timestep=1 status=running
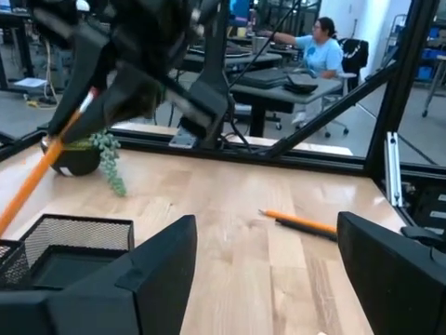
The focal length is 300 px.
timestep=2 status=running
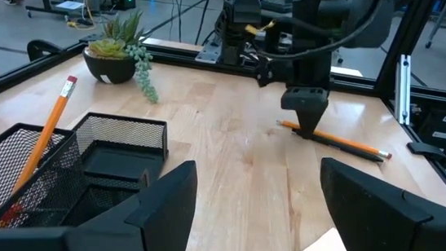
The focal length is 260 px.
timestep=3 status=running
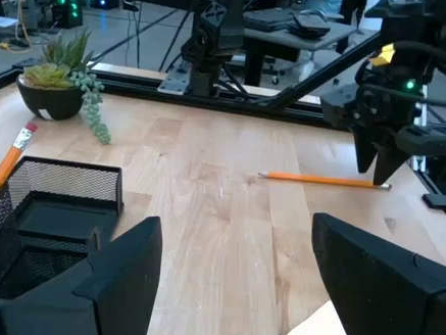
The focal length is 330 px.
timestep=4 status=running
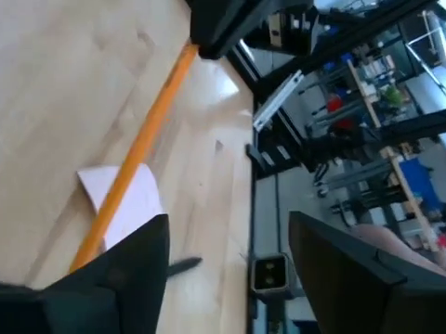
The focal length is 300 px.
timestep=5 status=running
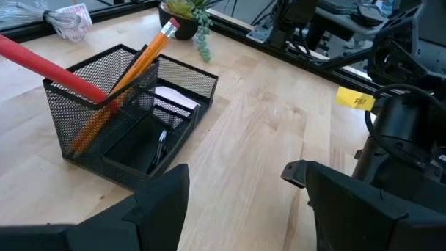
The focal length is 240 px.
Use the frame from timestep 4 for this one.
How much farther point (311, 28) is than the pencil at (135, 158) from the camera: 8.7 cm.
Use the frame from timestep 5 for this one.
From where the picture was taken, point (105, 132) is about 25.1 cm away.
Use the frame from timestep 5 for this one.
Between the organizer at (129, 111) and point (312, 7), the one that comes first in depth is the organizer at (129, 111).
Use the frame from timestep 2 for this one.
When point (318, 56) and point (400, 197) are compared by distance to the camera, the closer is point (400, 197).
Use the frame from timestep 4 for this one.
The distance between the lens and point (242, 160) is 47.8 cm.
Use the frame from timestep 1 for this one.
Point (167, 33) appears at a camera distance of 23.9 cm.
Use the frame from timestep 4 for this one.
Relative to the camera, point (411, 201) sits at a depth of 312.0 cm.
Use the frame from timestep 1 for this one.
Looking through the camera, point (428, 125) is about 357.7 cm away.
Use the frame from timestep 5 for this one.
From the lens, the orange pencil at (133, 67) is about 25.2 cm away.
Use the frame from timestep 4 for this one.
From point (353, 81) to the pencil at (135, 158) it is 515.5 cm.
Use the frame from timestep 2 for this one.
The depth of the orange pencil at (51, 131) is 21.6 cm.
